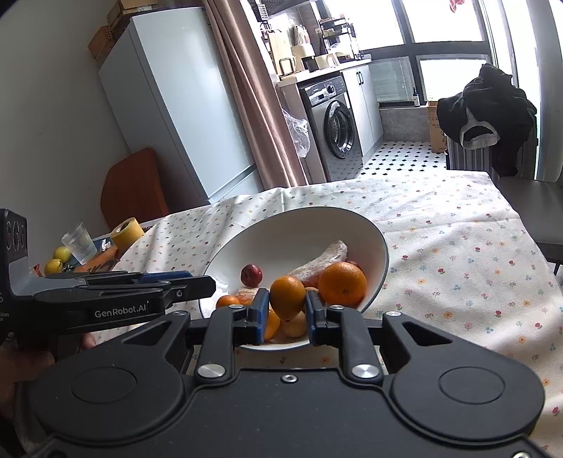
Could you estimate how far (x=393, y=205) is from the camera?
36.4cm

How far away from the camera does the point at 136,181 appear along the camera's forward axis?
1.053m

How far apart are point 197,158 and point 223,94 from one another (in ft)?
1.099

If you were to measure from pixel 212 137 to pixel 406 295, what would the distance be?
1035 mm

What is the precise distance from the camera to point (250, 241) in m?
0.347

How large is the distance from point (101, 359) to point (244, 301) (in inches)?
8.30

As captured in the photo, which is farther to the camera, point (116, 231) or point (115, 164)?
point (115, 164)

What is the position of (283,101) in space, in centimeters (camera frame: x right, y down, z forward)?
(-3.2, -74.5, 137.0)

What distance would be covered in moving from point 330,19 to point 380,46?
23.41 inches

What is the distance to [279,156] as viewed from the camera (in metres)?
1.263

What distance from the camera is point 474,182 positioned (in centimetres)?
34.5

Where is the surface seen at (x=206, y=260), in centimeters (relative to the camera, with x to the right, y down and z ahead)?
(-12.6, 4.4, 38.7)

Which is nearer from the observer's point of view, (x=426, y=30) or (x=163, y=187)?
(x=163, y=187)

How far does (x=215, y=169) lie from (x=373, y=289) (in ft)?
3.304

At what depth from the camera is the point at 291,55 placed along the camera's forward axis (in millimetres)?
1476

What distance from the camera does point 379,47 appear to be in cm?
207.5

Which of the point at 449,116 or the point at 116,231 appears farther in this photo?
the point at 449,116

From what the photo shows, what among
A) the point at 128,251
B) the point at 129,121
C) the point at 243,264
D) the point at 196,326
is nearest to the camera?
the point at 196,326

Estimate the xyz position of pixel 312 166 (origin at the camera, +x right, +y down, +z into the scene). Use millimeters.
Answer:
(151, -428, 1666)

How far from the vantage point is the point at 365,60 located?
204.4cm

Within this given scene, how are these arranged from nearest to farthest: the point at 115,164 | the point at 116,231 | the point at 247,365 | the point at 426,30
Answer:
the point at 247,365, the point at 116,231, the point at 115,164, the point at 426,30

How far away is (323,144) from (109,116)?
133.4 cm

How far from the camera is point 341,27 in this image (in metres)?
2.015
